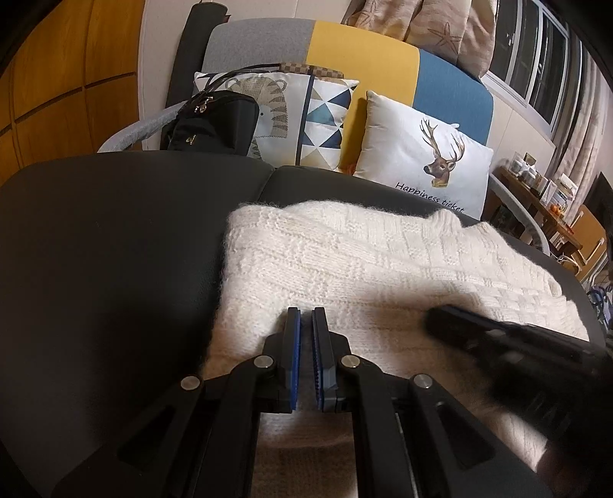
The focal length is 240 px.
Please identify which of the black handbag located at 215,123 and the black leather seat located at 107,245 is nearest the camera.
the black leather seat

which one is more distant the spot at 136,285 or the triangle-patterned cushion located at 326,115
the triangle-patterned cushion located at 326,115

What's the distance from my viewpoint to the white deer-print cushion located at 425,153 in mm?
583 mm

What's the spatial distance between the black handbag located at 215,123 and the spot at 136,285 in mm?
524 mm

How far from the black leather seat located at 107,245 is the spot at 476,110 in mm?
1101 mm

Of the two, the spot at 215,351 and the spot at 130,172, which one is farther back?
the spot at 130,172

